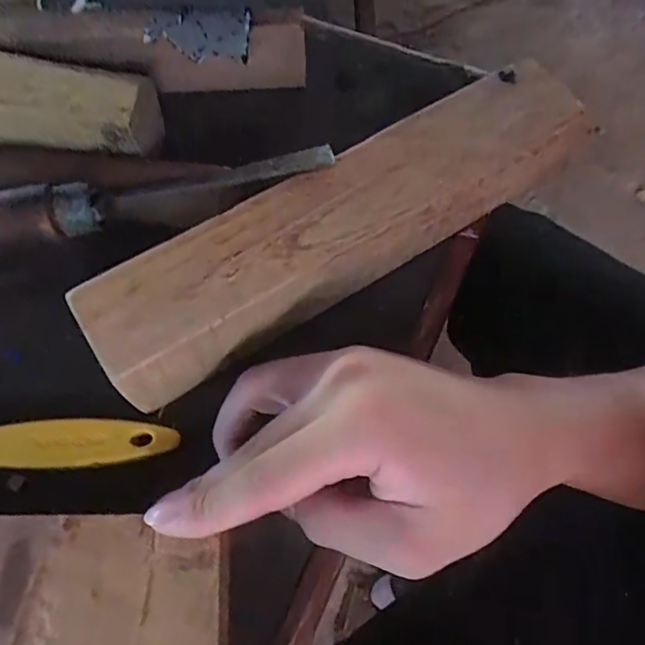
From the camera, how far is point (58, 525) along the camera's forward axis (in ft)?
0.681

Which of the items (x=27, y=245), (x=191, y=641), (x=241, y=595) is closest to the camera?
(x=191, y=641)

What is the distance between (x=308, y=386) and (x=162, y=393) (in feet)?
0.207

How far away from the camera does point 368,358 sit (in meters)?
0.208

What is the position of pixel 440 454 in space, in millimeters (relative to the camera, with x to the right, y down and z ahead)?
(39, 44, 185)

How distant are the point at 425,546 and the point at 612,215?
4.023ft

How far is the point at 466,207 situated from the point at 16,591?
24.4 centimetres

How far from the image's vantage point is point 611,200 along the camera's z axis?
1.203 metres

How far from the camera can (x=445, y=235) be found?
0.286 meters

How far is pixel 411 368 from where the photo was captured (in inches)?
8.37

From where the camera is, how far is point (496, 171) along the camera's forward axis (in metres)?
0.256

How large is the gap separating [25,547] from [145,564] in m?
0.045

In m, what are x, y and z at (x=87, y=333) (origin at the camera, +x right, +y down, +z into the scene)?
(-0.091, 0.004, 0.218)

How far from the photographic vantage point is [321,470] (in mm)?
186

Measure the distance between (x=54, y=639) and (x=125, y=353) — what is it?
0.331 feet

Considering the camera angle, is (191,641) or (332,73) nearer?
(191,641)

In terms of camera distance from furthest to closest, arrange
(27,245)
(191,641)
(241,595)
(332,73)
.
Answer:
1. (332,73)
2. (27,245)
3. (241,595)
4. (191,641)

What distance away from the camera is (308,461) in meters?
0.187

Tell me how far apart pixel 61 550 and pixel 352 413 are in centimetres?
11.9

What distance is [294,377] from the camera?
0.728 feet

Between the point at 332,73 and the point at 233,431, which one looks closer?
the point at 233,431

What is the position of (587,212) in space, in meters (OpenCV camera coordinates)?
(0.565, -0.235, 1.193)

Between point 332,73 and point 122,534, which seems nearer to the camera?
point 122,534
